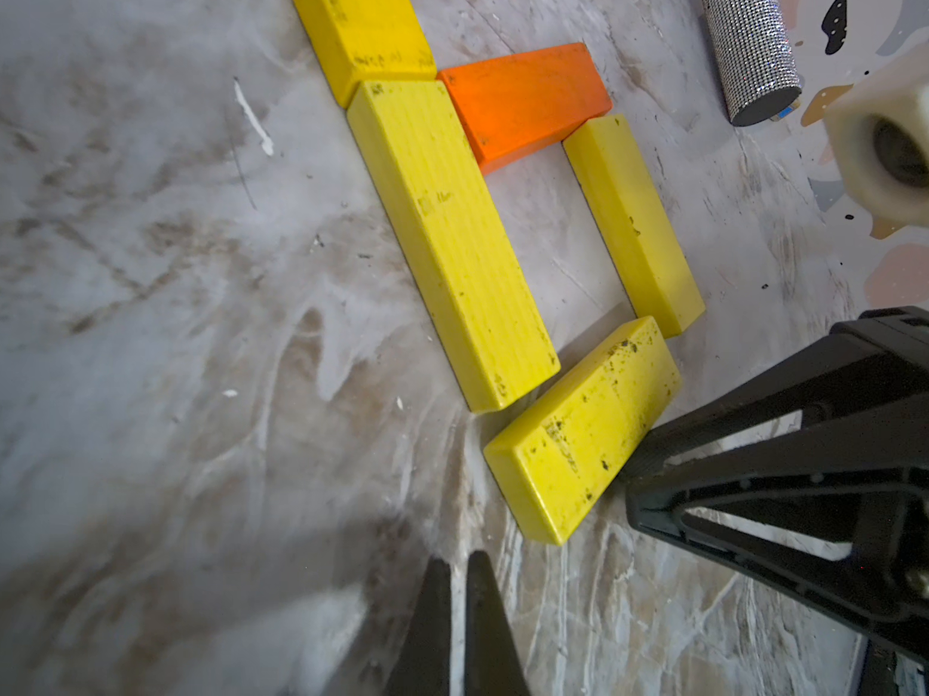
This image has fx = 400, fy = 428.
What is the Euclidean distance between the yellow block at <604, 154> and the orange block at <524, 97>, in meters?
Approx. 0.043 meters

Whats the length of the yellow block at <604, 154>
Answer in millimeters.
Approx. 88 millimeters

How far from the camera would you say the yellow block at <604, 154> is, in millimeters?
Approx. 160 millimeters

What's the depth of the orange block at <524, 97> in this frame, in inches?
Approx. 5.5 inches

